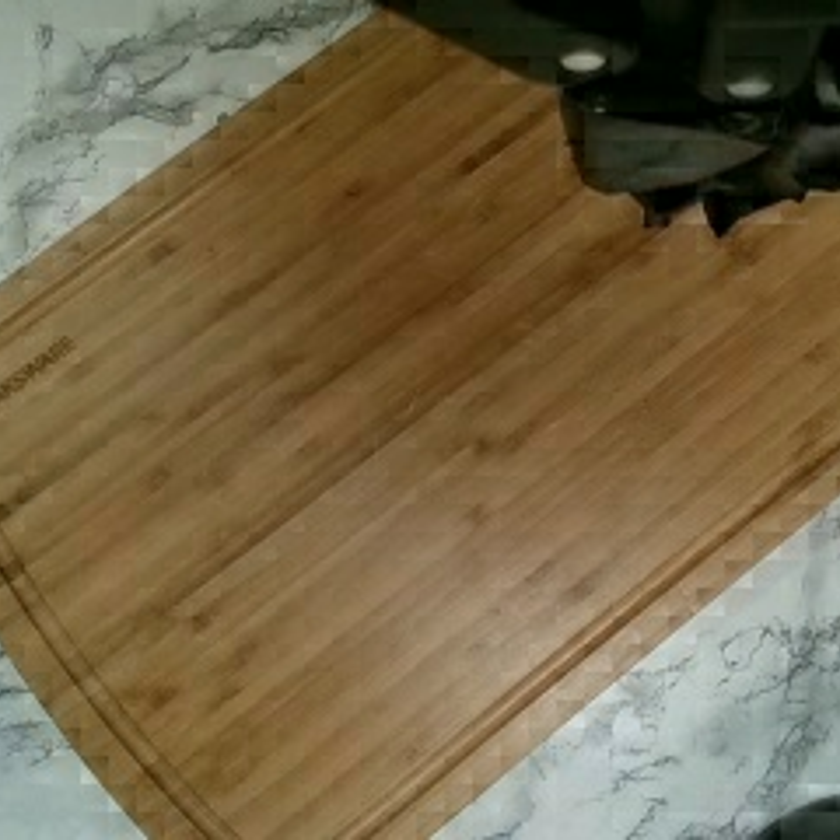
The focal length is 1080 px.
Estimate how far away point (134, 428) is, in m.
0.455
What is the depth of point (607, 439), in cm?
45.4
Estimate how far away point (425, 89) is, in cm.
48.2
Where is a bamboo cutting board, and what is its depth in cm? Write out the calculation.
Position in the image: (411, 456)
Edge pixels: (227, 116), (634, 659)
Apparent size = sqrt((634 - 227)**2 + (659 - 116)**2) = 679 px
Real size ~ 29.3 cm
Distance = focal length * real size / apparent size = 1080 * 29.3 / 679 = 46.6 cm
